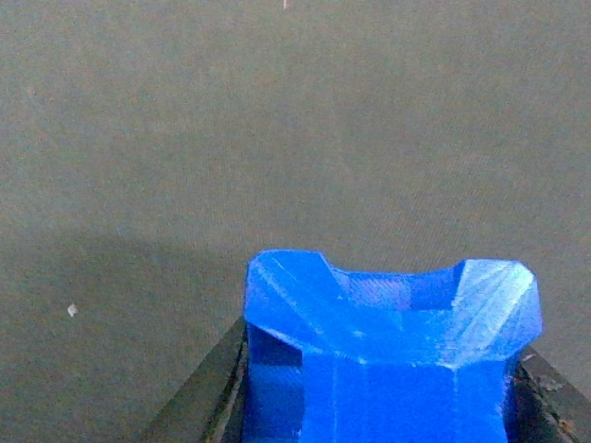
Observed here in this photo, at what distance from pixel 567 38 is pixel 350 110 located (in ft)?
0.447

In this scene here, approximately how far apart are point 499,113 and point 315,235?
121mm

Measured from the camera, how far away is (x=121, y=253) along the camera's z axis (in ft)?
0.773

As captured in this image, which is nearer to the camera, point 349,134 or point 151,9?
point 349,134

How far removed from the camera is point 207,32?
30.0 centimetres

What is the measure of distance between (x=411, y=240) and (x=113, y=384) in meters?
0.145

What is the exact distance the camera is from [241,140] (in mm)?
261

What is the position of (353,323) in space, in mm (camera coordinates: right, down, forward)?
(9, 15, 73)

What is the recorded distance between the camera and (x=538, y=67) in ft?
0.866

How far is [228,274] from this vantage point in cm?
22.7

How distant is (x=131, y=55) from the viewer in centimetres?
29.6

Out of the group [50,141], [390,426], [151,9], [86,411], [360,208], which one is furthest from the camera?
[151,9]

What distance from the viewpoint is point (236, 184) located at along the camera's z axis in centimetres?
24.9

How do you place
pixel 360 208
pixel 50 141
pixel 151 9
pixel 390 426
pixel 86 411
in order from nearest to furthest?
pixel 390 426 < pixel 86 411 < pixel 360 208 < pixel 50 141 < pixel 151 9

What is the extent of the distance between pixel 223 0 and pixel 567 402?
304 millimetres

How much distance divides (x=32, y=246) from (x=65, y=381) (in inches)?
2.71

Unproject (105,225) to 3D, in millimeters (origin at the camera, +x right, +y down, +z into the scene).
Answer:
(-92, 2, 244)

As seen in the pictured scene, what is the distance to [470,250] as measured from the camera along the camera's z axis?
224 mm

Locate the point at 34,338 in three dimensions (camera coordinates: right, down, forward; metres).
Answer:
(-0.114, 0.051, 0.223)

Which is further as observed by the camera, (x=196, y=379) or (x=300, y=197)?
(x=300, y=197)

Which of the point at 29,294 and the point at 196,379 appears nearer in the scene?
the point at 196,379

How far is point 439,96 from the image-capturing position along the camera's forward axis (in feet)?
0.865

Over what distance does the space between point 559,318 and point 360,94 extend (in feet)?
0.495
